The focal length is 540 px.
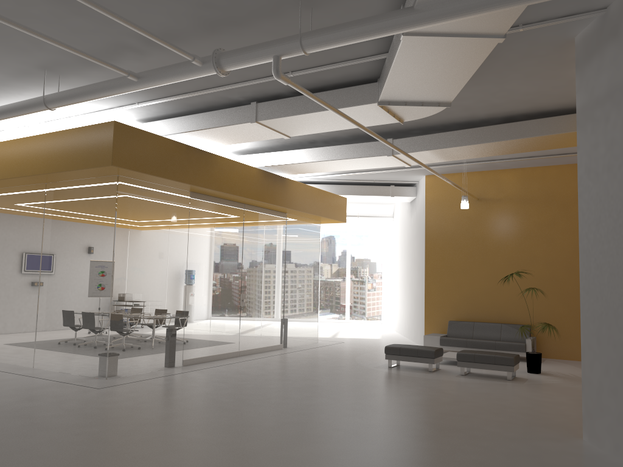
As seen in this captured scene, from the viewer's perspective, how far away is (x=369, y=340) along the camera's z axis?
15.3 metres

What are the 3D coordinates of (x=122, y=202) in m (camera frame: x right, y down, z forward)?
(-3.11, -0.52, 8.89)

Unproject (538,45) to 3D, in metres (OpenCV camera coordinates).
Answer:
(2.71, -2.25, 6.44)

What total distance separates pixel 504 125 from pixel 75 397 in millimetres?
7785

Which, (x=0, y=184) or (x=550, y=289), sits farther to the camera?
(x=550, y=289)

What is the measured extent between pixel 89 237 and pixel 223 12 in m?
4.87

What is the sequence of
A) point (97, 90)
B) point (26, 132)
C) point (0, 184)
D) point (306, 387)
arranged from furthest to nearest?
point (26, 132) > point (0, 184) > point (306, 387) > point (97, 90)

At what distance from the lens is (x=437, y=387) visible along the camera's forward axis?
8601 mm

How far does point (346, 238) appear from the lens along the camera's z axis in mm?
22219

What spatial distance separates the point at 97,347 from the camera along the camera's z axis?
28.5ft

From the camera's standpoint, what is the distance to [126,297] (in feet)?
29.2

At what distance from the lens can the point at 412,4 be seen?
195 inches

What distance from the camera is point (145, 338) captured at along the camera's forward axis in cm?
925

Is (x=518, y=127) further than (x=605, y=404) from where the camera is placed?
Yes

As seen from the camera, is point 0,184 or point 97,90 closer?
point 97,90

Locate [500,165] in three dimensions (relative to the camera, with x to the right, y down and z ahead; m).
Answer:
(4.49, -1.63, 12.83)

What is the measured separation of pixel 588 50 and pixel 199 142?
6433 mm

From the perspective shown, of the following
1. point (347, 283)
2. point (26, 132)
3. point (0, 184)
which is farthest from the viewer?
point (347, 283)

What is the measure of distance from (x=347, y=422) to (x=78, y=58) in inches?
229

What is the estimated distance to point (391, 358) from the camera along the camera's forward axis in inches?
412

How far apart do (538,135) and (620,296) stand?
4.30 meters

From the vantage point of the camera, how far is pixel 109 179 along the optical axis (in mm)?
8895

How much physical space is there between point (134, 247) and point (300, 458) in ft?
17.6
